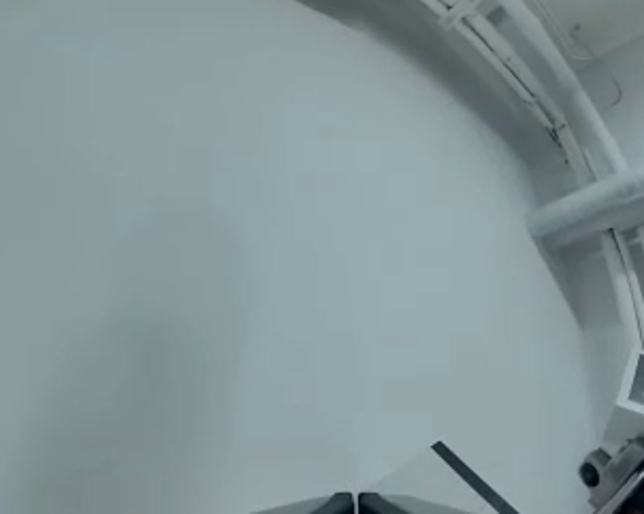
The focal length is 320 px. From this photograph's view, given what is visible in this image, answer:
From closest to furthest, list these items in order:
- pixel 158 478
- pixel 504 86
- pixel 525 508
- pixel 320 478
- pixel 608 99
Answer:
pixel 158 478
pixel 320 478
pixel 525 508
pixel 608 99
pixel 504 86

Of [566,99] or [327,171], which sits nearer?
[327,171]

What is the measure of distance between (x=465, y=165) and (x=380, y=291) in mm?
787

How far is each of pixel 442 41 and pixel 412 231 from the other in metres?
1.367

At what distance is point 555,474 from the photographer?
872 mm

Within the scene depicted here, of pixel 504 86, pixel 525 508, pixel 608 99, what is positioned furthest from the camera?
pixel 504 86

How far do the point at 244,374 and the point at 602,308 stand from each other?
1870 mm

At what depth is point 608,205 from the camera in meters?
1.122

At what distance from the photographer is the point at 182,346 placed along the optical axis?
1.510ft

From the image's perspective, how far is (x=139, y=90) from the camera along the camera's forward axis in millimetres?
604

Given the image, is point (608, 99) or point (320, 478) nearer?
point (320, 478)

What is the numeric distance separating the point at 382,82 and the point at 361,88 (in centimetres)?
14.7

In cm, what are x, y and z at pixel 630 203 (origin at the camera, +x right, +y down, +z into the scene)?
(128.8, -30.5, 106.2)

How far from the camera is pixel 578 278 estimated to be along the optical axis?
152.0 cm

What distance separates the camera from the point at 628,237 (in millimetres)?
1244

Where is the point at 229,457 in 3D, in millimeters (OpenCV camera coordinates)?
(-149, 299, 421)

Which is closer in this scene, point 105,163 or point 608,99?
point 105,163

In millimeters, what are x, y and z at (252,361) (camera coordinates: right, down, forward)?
(-117, 169, 509)

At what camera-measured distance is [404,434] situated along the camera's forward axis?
605 mm

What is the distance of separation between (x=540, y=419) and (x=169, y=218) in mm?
1299

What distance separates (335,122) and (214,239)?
50.6cm

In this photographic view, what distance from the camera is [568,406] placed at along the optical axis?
1075 mm

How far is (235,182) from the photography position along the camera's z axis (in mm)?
635
